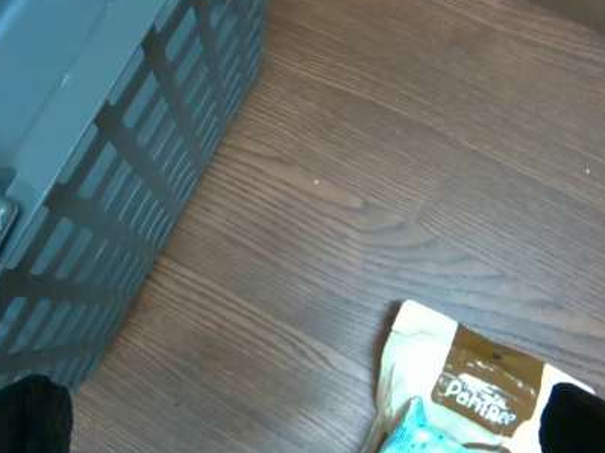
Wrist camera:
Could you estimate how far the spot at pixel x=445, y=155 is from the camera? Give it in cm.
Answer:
~43.4 cm
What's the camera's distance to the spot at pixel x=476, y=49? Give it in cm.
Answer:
~45.7 cm
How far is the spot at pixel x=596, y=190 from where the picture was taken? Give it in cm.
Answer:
~42.9 cm
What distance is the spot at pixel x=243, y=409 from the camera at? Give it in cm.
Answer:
~38.6 cm
